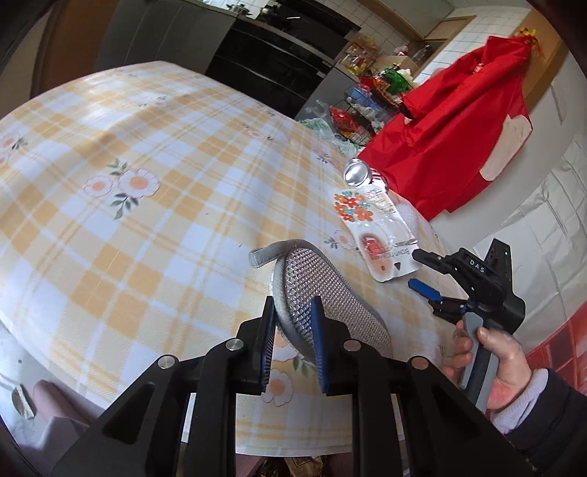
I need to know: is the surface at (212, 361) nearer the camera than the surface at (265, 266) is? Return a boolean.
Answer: True
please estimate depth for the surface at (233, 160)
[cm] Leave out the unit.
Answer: 25.5
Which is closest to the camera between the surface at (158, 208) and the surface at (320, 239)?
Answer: surface at (158, 208)
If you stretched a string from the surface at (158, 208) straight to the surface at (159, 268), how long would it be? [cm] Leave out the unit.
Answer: 5.5
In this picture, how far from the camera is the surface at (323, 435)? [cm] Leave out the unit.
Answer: 11.8
